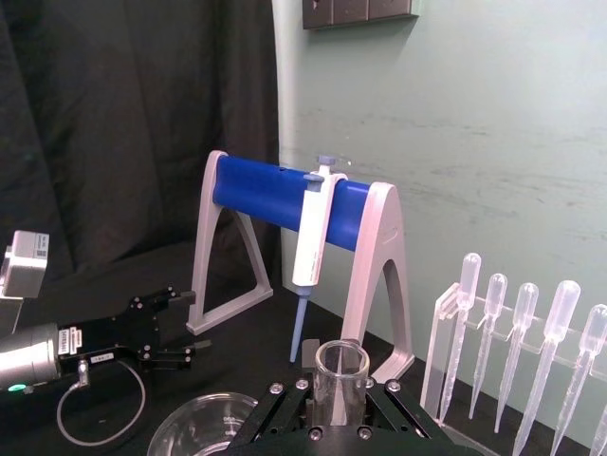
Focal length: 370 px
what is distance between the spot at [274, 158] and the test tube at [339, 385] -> 36.6 inches
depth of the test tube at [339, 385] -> 4.8 inches
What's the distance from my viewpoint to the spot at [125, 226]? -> 32.6 inches
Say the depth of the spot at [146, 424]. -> 17.3 inches
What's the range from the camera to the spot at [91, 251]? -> 31.3 inches
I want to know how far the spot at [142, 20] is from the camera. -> 28.2 inches
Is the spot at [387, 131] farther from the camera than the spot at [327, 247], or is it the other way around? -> The spot at [327, 247]
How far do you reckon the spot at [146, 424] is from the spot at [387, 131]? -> 26.6 inches
